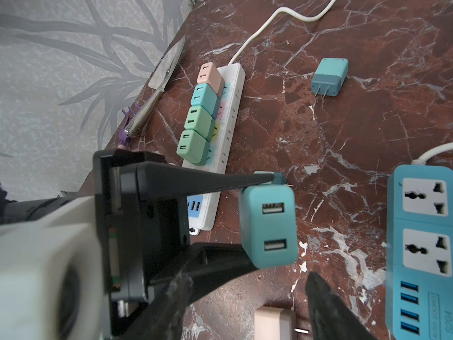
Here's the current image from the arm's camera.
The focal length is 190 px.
If the jaws kept going straight ahead, would they pass within 2 inches of the white power strip?
(a) Yes
(b) No
=> (b) No
Is the white power strip still farther away than 9.7 inches along the line the tool tip is pointing?
(a) No
(b) Yes
=> (a) No
how far should the hand go to the side and up or down to be in front of the pale pink plug
(a) left: 2 inches and down: 3 inches
(b) right: 2 inches and up: 3 inches
(c) right: 2 inches and down: 3 inches
(d) left: 2 inches and up: 3 inches
=> (d) left: 2 inches and up: 3 inches
How far ahead along the tool axis is the pale pink plug from the TCP?
(a) 24 inches
(b) 3 inches
(c) 6 inches
(d) 12 inches
=> (d) 12 inches
